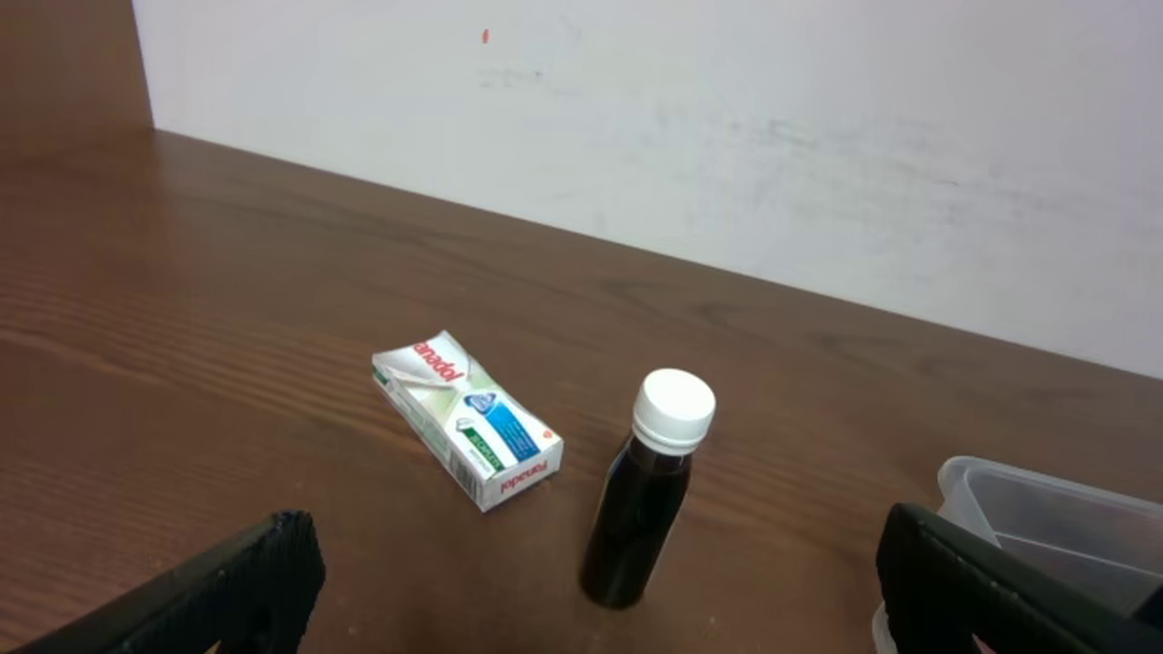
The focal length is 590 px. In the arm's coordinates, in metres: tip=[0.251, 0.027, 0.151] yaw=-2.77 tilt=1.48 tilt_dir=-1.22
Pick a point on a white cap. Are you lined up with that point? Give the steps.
White cap: at (676, 398)
Spot straight below the gripper: below the picture
Error right in the picture ≈ 0.048 m
Error up in the picture ≈ 0.112 m
Picture right, in the arm's axes = (cos(yaw), sin(yaw)) = (cos(-2.77), sin(-2.77)) = (-0.932, -0.363)
Picture up, in the arm's axes = (-sin(yaw), cos(yaw)) = (0.363, -0.932)
Move = error right × picture right + error up × picture up = 0.048 × (-0.932, -0.363) + 0.112 × (0.363, -0.932) = (-0.004, -0.122) m
New position = tip + move = (0.251, 0.027) + (-0.004, -0.122) = (0.247, -0.095) m
Distance to move = √((-0.004)² + (-0.122)²) = 0.122 m
Lined up (within 0.02 m)? 0.122 ≥ 0.02, so no
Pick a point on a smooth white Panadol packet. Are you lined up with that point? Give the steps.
Smooth white Panadol packet: at (495, 445)
Spot straight below the gripper: below the picture
Error right in the picture ≈ -0.015 m
Error up in the picture ≈ 0.157 m
Picture right, in the arm's axes = (cos(yaw), sin(yaw)) = (cos(-2.77), sin(-2.77)) = (-0.932, -0.363)
Picture up, in the arm's axes = (-sin(yaw), cos(yaw)) = (0.363, -0.932)
Move = error right × picture right + error up × picture up = -0.015 × (-0.932, -0.363) + 0.157 × (0.363, -0.932) = (0.071, -0.141) m
New position = tip + move = (0.251, 0.027) + (0.071, -0.141) = (0.322, -0.114) m
Distance to move = √(0.071² + (-0.141)²) = 0.158 m
Lined up (within 0.02 m)? 0.158 ≥ 0.02, so no
